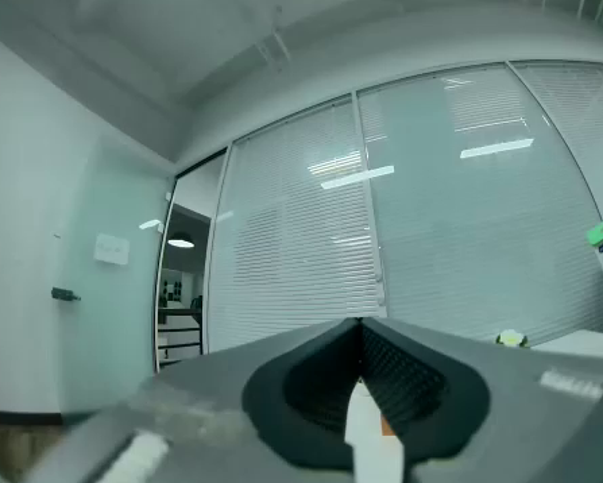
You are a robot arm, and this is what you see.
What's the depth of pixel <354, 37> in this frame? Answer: 1152 millimetres
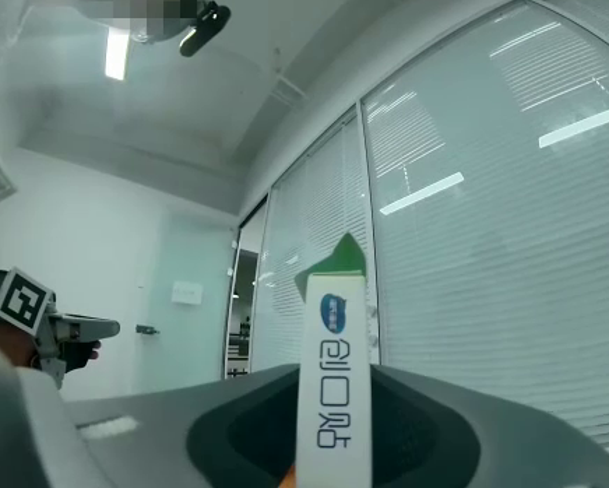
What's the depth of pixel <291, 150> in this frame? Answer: 1630 millimetres
